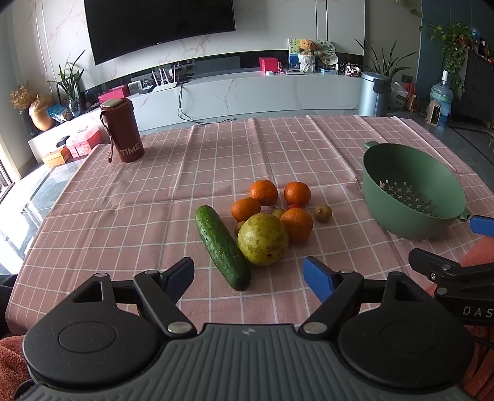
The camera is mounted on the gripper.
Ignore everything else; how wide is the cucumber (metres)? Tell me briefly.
Approximately 0.036 m.
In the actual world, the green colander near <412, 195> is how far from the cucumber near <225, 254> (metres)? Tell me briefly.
About 0.373 m, straight-line.
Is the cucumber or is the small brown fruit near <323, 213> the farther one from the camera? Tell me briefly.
The small brown fruit, I'd say.
